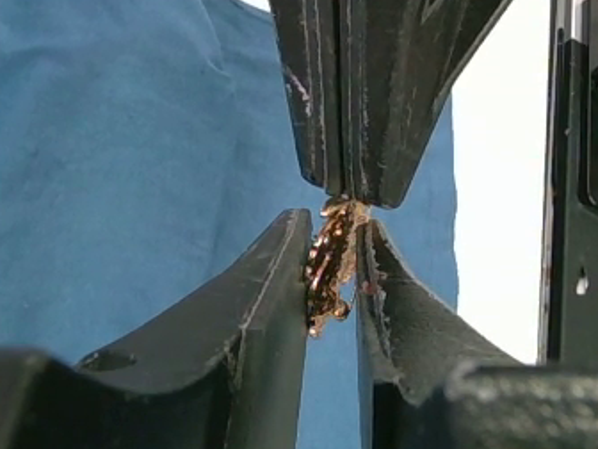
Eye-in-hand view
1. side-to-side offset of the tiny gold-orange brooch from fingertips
0.1 centimeters to the right
